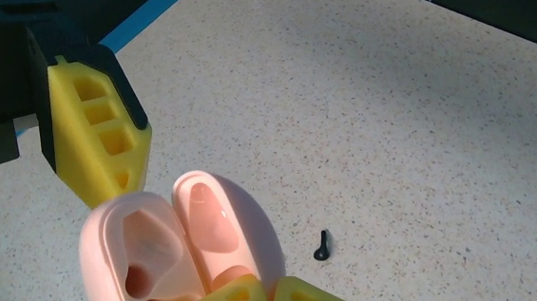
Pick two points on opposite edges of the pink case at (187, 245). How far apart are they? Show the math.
True size: about 4.7 cm
Opposite edges: (85, 286), (266, 215)
Size in the image = sqrt((266 - 85)^2 + (286 - 215)^2) = 194 px
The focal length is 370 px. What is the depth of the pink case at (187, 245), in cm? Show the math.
Distance from the camera = focal length * true size / size in the image = 370 * 4.7 / 194 = 9.0 cm
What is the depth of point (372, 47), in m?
0.496
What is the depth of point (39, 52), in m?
0.135
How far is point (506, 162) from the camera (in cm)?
37.9
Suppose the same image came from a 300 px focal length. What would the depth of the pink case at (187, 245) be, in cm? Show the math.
Distance from the camera = focal length * true size / size in the image = 300 * 4.7 / 194 = 7.3 cm
